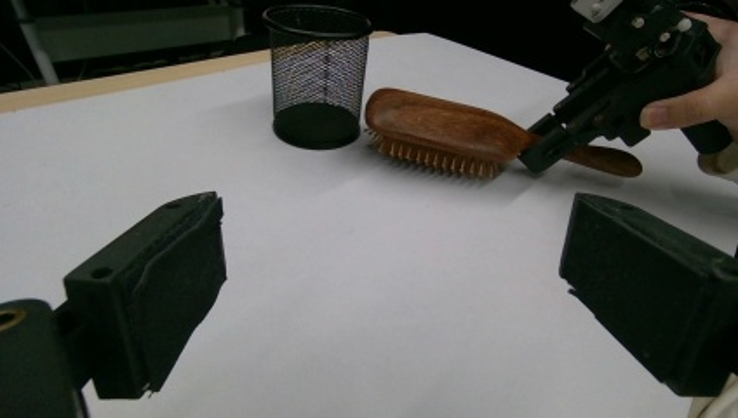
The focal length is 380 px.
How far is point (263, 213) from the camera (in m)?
0.266
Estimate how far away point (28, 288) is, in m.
0.201
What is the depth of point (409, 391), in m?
0.182
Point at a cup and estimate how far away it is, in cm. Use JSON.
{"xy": [319, 33], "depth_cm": 27.3}
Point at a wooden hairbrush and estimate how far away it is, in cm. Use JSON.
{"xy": [437, 133], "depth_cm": 30.2}
